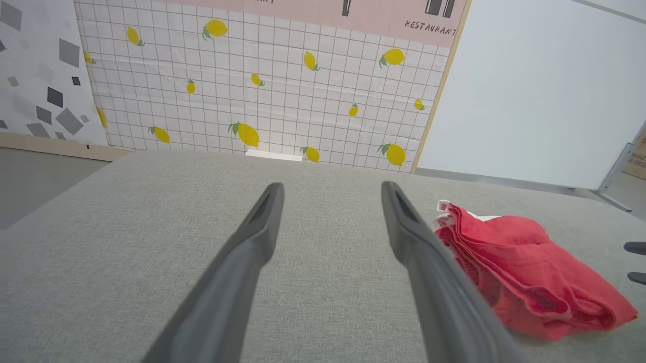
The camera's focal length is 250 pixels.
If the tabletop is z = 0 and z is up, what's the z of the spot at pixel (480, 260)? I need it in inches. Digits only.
1.4

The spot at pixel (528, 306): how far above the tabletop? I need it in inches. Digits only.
1.5

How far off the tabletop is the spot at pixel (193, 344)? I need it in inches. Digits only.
5.7

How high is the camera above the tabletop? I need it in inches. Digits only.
8.0

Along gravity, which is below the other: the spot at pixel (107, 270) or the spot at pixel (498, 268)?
spot at pixel (107, 270)

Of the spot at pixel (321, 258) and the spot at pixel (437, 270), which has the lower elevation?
spot at pixel (321, 258)

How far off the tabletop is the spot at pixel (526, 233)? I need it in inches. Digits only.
1.4

